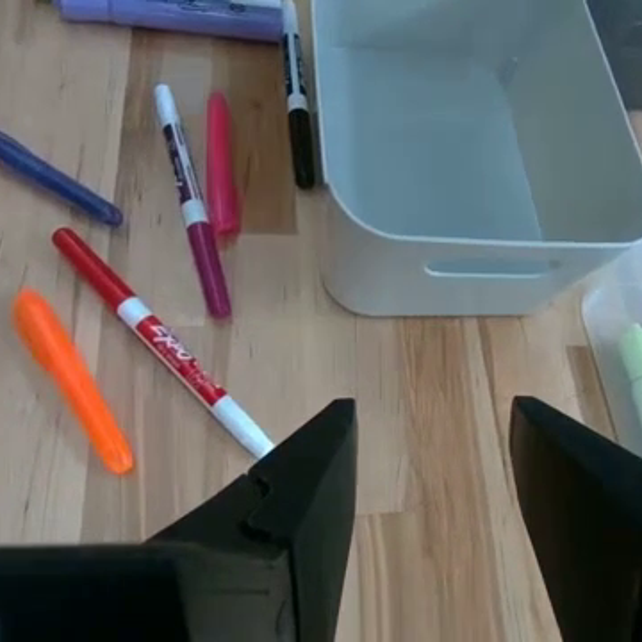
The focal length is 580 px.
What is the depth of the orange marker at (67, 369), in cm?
24.2
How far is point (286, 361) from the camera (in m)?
0.261
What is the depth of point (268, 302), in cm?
27.1
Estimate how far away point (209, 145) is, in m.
0.289
